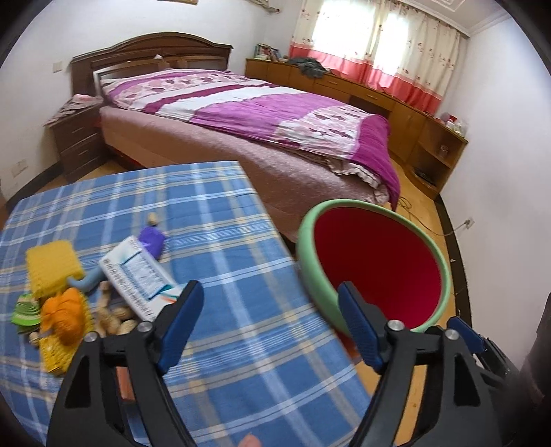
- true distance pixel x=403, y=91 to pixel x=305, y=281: 329.6 cm
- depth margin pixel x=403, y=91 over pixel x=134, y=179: 179.2 cm
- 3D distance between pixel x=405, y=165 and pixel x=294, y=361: 275.0 cm
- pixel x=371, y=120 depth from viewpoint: 124.8 cm
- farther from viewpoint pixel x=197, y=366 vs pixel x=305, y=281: Pixel x=305, y=281
